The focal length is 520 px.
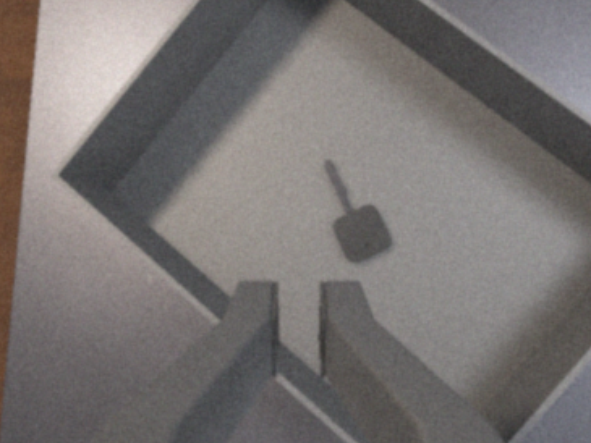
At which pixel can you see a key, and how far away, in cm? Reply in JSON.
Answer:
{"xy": [357, 225], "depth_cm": 29.5}

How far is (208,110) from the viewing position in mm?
319

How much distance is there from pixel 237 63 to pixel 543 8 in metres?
0.179

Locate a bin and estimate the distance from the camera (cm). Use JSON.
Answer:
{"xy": [407, 139], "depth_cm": 29.9}

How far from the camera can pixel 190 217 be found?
1.030 feet

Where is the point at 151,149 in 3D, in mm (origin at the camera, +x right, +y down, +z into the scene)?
(-88, -44, 322)

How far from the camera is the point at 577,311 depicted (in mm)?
266

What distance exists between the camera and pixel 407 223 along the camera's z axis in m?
0.295

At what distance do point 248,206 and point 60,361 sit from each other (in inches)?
5.92

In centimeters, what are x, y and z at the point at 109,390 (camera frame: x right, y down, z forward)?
(-11.2, 10.2, 31.4)

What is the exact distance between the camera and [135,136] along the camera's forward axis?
303 millimetres

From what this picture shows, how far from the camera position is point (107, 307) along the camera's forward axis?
0.319 metres

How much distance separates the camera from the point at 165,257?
0.279m

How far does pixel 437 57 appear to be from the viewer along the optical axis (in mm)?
287
